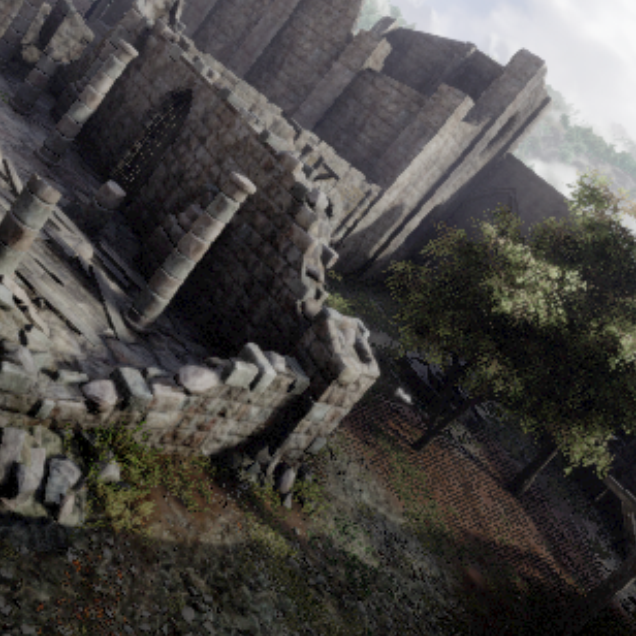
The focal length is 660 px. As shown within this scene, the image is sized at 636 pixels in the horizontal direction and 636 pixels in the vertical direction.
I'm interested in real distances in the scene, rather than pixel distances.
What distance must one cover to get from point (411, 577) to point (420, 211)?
71.1 feet

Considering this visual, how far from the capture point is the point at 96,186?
1921 centimetres

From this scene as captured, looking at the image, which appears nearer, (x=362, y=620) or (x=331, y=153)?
(x=362, y=620)

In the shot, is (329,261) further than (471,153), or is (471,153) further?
(471,153)

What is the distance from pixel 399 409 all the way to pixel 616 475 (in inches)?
538

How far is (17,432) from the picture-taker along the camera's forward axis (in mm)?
9404

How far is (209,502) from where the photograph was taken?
12.3 m

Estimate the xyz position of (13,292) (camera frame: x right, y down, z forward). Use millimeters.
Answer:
(-5109, -456, 10805)

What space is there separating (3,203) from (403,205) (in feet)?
72.1

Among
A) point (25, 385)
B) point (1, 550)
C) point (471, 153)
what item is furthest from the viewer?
point (471, 153)

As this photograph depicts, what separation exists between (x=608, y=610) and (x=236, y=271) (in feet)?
52.2

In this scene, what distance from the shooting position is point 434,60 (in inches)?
1513

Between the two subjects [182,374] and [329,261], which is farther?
[329,261]

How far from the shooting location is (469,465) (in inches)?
925

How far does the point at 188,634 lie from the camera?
31.8ft

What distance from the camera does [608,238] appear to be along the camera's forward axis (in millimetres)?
20965

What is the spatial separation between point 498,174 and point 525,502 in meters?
19.2

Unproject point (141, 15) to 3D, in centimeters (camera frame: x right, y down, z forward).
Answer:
(-583, -1002, 2084)

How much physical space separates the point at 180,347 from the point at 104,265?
8.87ft

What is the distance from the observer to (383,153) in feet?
96.8

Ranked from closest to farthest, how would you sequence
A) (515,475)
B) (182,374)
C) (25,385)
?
(25,385)
(182,374)
(515,475)

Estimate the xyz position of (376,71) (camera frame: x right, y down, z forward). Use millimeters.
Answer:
(2688, -11431, 29841)

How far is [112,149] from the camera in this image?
20496mm
